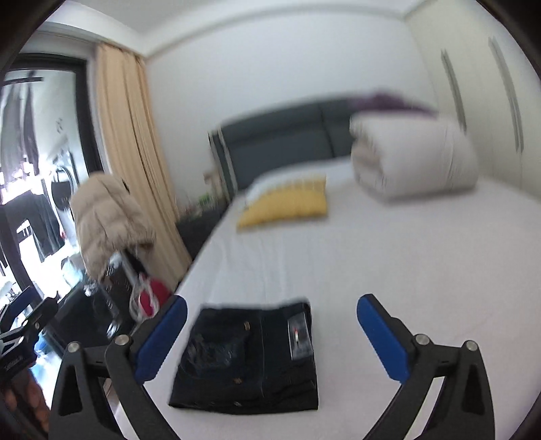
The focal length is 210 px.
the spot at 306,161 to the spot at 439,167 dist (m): 1.23
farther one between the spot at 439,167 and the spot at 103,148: spot at 103,148
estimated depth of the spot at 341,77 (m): 1.35
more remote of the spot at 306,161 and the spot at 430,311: spot at 306,161
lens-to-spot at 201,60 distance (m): 1.31
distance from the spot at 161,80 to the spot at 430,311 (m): 2.33
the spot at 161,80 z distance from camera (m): 1.36
